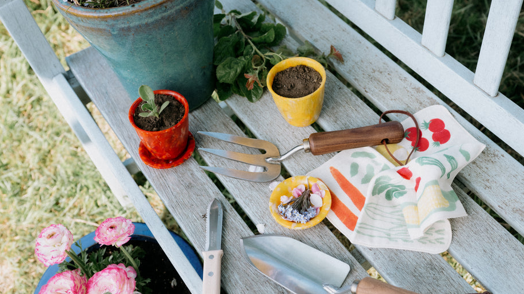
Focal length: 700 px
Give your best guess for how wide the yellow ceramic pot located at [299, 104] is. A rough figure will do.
About 96 millimetres, judging by the image.

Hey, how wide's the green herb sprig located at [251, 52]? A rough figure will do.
It's about 133 millimetres across.

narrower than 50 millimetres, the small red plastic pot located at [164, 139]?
No

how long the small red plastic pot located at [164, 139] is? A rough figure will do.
107 millimetres, roughly.

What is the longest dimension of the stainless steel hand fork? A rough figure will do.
274 millimetres, roughly.

